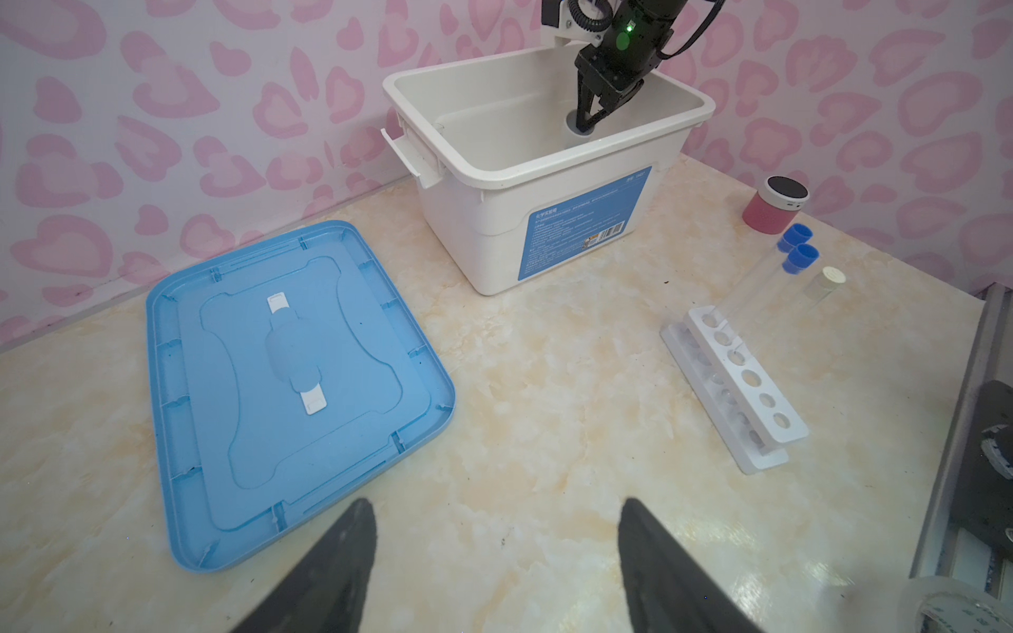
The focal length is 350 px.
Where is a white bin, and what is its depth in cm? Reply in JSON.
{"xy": [525, 203], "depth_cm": 34.3}
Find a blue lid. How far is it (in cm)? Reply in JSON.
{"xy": [304, 387], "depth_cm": 35.8}
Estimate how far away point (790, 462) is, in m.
0.339
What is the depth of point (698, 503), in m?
0.315
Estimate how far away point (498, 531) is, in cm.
29.6
